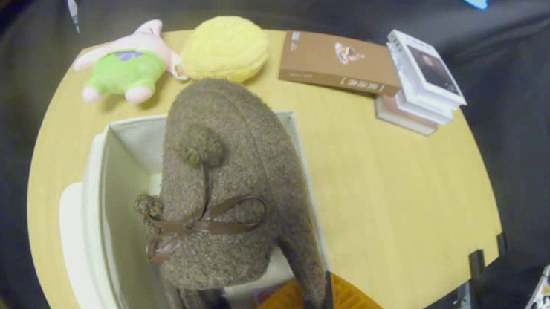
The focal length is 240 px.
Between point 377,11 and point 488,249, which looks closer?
point 488,249

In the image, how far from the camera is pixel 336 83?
19.01 inches

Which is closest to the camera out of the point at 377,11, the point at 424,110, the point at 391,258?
the point at 391,258

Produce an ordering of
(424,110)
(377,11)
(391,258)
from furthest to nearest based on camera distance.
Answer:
(377,11) > (424,110) > (391,258)

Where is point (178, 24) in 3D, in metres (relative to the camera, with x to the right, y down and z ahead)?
(-0.302, -0.440, 0.577)

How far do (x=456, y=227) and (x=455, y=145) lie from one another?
272mm

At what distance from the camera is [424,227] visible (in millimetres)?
398

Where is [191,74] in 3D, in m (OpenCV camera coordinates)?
(-0.154, -0.165, 0.400)

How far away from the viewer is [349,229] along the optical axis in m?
0.374

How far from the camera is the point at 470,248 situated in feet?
1.281

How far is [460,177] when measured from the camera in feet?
1.599

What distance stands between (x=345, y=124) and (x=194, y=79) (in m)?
0.314

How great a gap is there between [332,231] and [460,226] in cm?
33.2

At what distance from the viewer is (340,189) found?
40.8 cm

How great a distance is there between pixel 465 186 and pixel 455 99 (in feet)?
0.849

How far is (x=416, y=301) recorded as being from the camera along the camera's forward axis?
1.039ft

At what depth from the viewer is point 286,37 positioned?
51.6cm

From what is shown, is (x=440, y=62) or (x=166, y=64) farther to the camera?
(x=440, y=62)

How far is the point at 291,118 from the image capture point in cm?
23.9

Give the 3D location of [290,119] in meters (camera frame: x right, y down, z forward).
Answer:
(0.015, -0.039, 0.239)

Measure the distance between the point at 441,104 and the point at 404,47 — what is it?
0.199 meters

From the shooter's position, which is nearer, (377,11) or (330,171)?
(330,171)

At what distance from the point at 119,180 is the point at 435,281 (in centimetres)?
56.2
